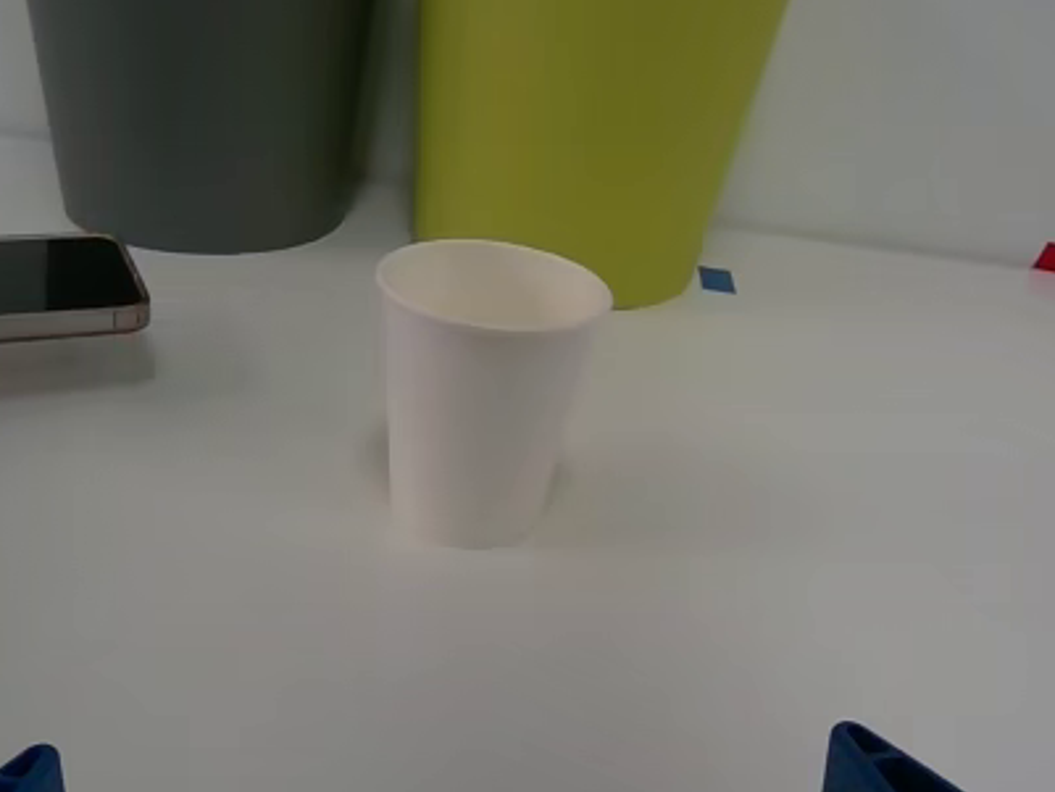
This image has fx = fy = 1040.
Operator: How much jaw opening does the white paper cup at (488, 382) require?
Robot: 0.059 meters
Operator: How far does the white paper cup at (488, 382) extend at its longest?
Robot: 0.100 meters
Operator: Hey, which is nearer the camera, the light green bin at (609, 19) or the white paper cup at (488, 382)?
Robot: the white paper cup
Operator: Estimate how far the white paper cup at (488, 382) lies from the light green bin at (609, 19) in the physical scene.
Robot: 0.231 meters
